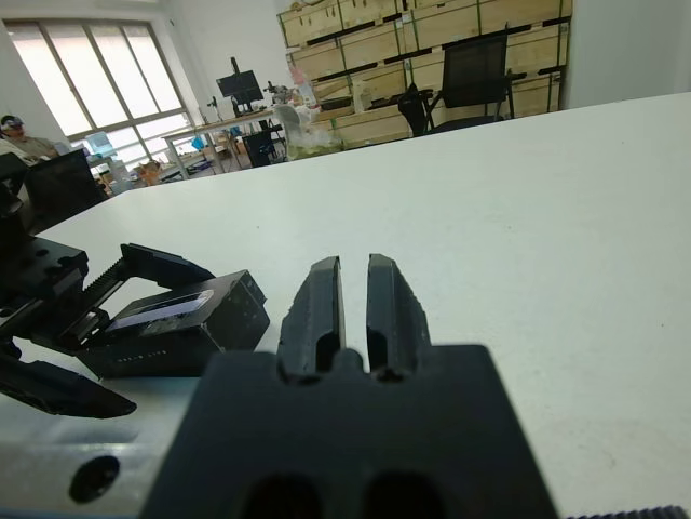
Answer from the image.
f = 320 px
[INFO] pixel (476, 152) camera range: 47.1 cm
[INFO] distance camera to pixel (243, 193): 58.1 cm
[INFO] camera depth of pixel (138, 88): 398.8 cm
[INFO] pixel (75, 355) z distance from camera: 20.4 cm
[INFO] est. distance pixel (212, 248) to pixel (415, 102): 221.5 cm
